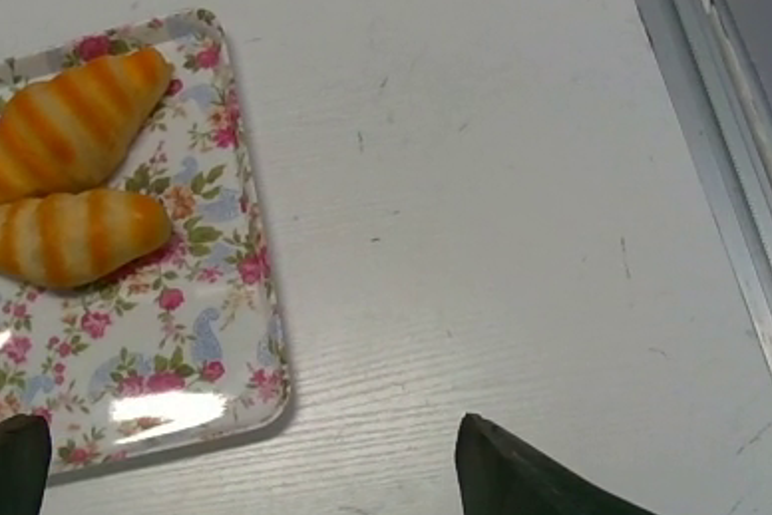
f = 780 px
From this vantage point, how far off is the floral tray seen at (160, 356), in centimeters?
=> 47.0 centimeters
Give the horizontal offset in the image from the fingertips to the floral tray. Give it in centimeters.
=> Left 6.9 centimeters
